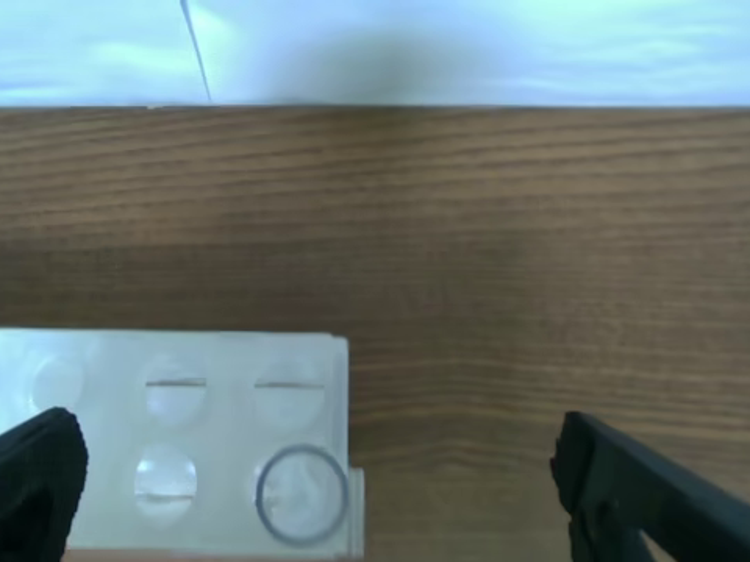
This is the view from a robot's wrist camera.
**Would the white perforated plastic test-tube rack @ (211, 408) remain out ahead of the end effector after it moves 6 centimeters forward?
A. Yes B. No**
B

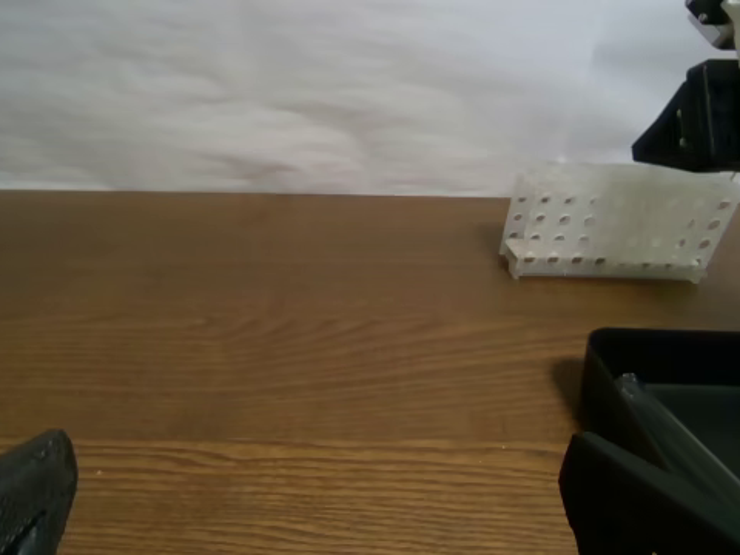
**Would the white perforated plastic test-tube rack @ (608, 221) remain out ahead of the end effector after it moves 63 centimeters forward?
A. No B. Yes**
A

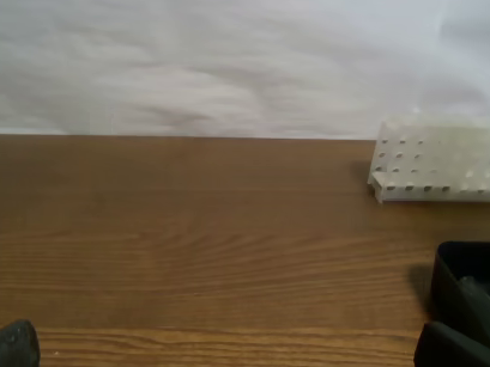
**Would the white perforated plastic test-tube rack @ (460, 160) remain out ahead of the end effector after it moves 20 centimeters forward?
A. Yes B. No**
A

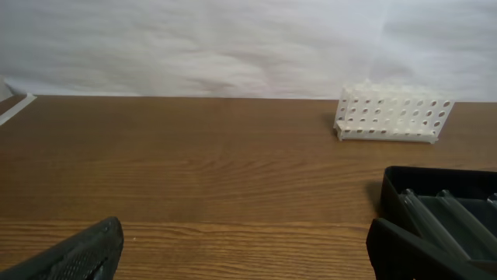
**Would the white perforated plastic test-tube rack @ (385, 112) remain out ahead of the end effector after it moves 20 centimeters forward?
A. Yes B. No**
A

